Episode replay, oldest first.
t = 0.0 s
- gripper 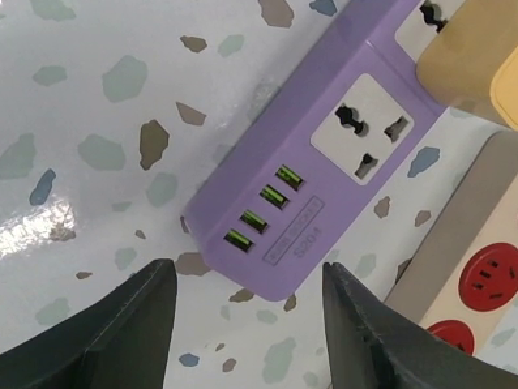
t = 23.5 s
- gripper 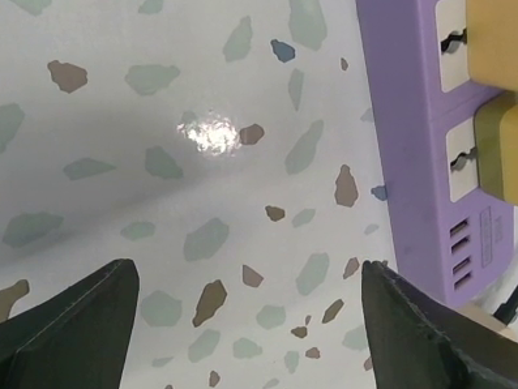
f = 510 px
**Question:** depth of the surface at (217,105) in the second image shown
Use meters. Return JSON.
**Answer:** {"answer_m": 0.174}

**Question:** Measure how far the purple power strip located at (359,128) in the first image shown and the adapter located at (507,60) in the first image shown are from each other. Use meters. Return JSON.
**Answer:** {"answer_m": 0.061}

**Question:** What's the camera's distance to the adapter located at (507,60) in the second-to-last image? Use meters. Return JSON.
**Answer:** {"answer_m": 0.154}

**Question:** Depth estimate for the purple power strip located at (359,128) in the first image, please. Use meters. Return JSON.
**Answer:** {"answer_m": 0.200}

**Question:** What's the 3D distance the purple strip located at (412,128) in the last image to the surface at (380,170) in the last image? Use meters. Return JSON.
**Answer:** {"answer_m": 0.035}

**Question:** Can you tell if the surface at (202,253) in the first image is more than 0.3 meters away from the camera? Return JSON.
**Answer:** {"answer": false}

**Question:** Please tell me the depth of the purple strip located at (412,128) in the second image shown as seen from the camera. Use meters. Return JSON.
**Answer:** {"answer_m": 0.192}

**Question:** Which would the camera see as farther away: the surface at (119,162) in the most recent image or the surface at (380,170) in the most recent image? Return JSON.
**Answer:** {"answer": "surface at (380,170) in the most recent image"}

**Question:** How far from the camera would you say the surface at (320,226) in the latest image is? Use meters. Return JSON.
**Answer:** {"answer_m": 0.218}

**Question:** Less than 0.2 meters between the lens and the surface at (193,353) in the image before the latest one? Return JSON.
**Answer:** {"answer": false}

